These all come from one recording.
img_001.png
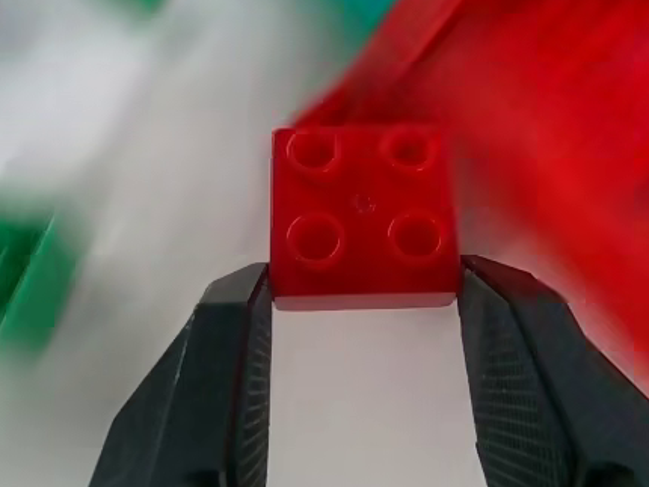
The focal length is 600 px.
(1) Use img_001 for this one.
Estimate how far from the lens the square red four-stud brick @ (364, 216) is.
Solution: 3.8 inches
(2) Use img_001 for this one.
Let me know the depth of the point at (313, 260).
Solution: 3.8 inches
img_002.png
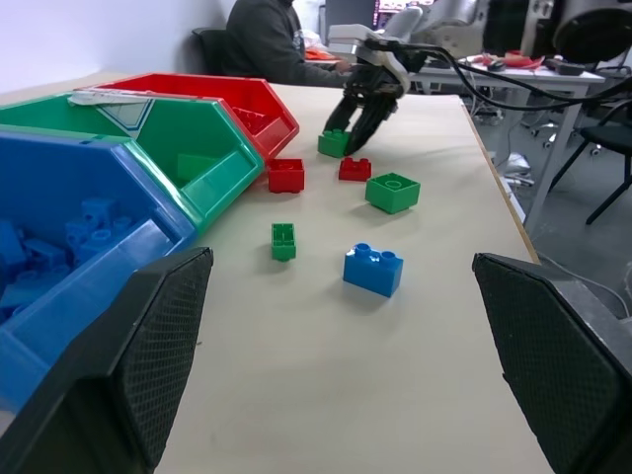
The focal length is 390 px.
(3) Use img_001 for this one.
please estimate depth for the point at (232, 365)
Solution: 2.7 inches
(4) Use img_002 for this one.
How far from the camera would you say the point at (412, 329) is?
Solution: 8.2 inches
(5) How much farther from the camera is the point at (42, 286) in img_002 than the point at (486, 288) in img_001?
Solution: 4.9 inches
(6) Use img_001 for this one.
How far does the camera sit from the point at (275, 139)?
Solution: 4.0 inches
